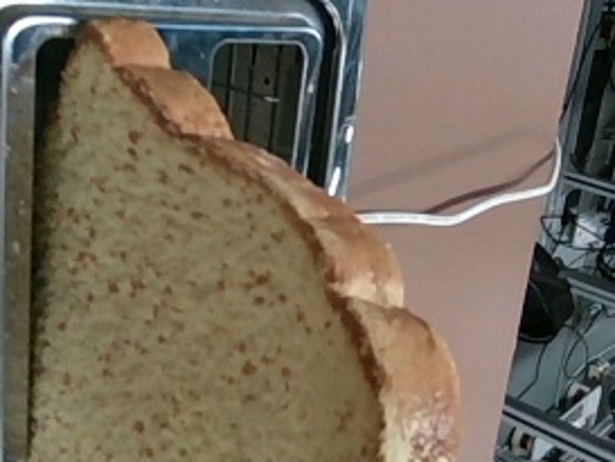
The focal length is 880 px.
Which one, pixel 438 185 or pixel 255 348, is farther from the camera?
pixel 438 185

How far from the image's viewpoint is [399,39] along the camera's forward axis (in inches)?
23.00

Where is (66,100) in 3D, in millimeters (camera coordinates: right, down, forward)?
(-55, -30, 210)

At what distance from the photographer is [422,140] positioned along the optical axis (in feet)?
2.098

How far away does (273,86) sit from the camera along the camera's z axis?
267 mm

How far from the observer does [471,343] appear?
0.795 metres

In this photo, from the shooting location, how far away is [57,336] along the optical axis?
0.717 feet

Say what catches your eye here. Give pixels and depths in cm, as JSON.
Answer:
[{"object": "bread", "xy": [215, 379], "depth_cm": 18.0}]

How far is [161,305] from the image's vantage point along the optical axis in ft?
0.632

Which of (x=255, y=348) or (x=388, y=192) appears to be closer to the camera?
(x=255, y=348)

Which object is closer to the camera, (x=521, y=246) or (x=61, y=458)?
(x=61, y=458)

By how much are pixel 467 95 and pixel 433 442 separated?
0.542 meters

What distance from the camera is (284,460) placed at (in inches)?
6.48

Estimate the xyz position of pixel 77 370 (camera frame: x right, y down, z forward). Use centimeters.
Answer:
(-5.4, 3.3, 21.4)

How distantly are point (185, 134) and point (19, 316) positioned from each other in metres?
0.068

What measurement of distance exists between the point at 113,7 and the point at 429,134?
17.84 inches

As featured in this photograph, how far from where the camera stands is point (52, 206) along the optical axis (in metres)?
0.215

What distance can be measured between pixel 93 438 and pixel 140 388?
0.023m
